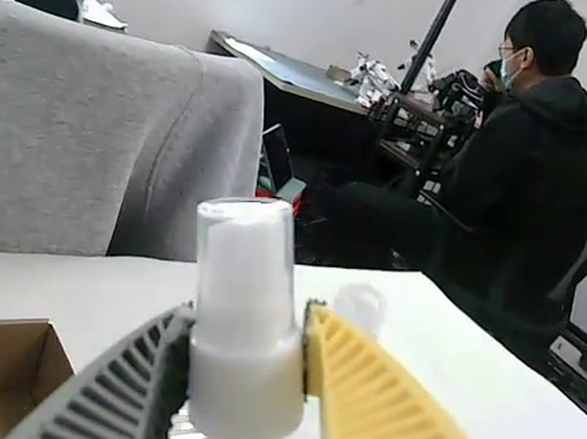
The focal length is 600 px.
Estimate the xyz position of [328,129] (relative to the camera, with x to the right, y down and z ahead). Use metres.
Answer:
(0.146, -0.379, 2.527)

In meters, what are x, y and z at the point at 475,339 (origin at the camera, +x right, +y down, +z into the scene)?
(0.240, 0.159, 0.816)

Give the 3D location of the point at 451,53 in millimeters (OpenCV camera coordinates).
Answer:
(873, -916, 3346)

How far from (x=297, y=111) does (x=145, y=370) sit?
2.386 metres

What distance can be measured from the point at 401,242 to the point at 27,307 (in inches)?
61.37

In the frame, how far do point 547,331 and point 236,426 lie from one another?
1.848 m

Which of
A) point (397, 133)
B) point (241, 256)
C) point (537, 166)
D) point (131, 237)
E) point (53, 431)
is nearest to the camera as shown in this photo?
point (53, 431)

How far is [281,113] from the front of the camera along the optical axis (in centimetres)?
241.7

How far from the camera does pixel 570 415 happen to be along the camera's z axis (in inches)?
28.62

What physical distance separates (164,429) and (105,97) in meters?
0.470

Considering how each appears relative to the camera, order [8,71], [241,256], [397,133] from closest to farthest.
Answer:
[241,256]
[8,71]
[397,133]

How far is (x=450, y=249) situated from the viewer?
6.102 feet

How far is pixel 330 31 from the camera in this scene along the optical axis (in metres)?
3.170

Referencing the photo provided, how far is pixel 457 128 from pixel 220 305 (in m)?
2.141

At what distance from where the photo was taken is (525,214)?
1678mm

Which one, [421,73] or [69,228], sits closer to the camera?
[69,228]

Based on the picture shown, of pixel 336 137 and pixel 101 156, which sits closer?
pixel 101 156

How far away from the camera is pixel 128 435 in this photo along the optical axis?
8.6 centimetres

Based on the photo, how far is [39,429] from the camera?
0.082 m

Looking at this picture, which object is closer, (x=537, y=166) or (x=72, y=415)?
(x=72, y=415)

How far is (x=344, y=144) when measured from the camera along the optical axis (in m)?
2.591

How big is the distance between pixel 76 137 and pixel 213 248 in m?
0.453

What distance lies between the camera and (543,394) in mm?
750
